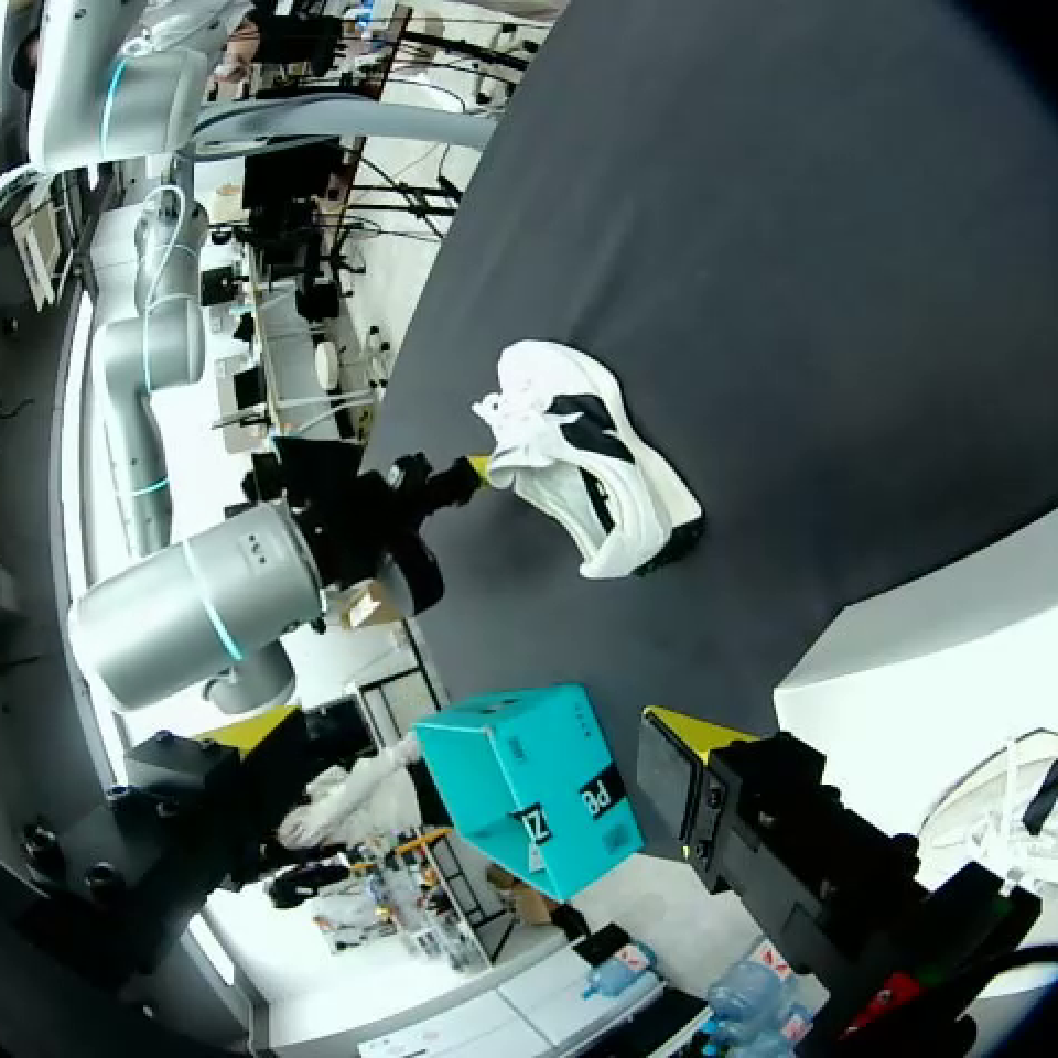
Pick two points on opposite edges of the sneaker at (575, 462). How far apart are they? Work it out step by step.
Actual size: about 12.7 cm
Edge pixels: (522, 498), (631, 426)
Size in the image = sqrt((631 - 522)^2 + (498 - 426)^2) = 131 px
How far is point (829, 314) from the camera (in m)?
0.23
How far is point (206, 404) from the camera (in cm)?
341.9
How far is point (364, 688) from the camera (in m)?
2.96
